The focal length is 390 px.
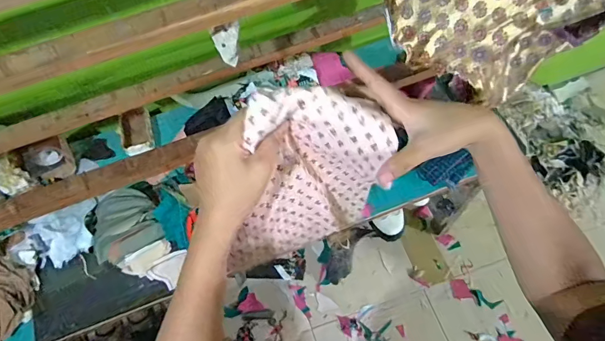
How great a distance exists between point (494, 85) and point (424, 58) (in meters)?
0.103

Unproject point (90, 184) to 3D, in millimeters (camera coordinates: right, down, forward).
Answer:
(-330, 22, 612)

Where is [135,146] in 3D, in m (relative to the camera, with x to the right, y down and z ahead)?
(-0.374, -0.055, 0.882)

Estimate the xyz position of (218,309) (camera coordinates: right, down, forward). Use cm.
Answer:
(-7.5, 12.3, 34.9)

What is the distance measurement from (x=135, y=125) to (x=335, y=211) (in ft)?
2.163

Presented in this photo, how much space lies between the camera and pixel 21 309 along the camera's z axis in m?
0.750

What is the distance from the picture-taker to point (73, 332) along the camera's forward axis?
75.3 centimetres

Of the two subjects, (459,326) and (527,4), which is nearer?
(527,4)

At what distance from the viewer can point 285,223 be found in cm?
44.0

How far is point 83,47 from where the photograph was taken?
0.435m

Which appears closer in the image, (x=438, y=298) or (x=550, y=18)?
(x=550, y=18)

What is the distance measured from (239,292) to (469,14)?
1.127 metres

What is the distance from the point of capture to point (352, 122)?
346 millimetres

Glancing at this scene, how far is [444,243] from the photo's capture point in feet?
4.429

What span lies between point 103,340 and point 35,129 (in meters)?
0.824

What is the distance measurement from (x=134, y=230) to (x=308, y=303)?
699mm

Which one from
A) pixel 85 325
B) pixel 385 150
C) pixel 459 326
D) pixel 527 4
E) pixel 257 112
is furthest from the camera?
pixel 459 326

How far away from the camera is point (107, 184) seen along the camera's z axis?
617mm

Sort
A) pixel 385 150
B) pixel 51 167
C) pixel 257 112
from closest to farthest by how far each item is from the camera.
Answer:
pixel 257 112 → pixel 385 150 → pixel 51 167

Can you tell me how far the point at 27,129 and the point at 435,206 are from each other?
1042mm

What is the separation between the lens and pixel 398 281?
1302mm

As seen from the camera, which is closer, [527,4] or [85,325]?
[527,4]

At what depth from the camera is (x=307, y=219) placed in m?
0.452
